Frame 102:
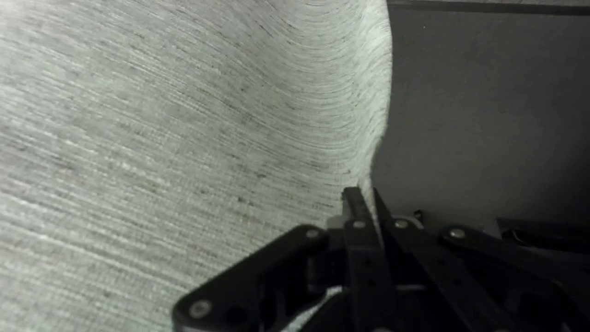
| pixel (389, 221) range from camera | 131 millimeters |
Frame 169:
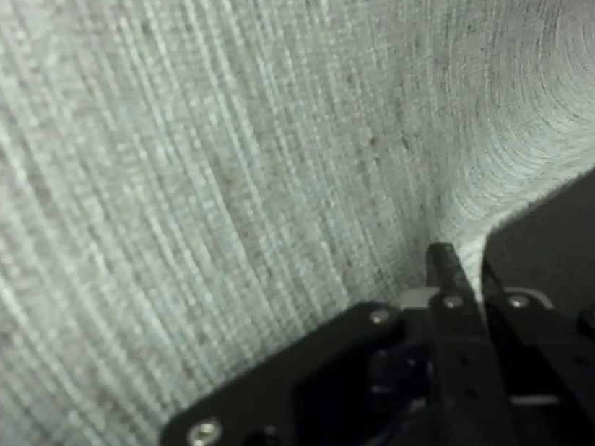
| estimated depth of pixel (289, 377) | 101 millimeters |
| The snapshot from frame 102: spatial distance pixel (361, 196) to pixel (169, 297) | 97 millimeters |
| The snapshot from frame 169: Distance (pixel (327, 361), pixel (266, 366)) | 12 millimeters |
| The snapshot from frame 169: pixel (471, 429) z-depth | 77 millimeters |
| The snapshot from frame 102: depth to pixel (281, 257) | 107 millimeters |
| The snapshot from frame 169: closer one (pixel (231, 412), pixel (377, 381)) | Pixel (231, 412) |
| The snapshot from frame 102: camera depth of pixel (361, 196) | 155 millimeters |
